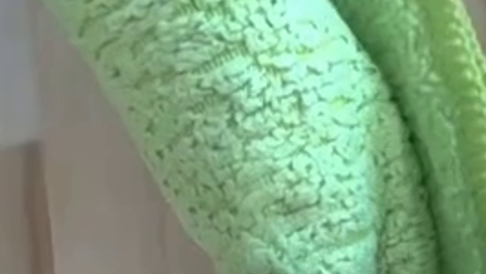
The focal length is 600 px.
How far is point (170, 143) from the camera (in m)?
0.096
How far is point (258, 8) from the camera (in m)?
0.095
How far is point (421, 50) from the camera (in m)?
0.101
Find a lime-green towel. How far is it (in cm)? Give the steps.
Pixel: (256, 8)
Edge pixels: (182, 219), (484, 60)
Size in pixels = √((484 − 182)² + (219 − 60)²) = 341 px
Actual size ≈ 5.7 cm
Depth = focal length × actual size ÷ size in pixels = 600 × 5.7 ÷ 341 = 10.0 cm
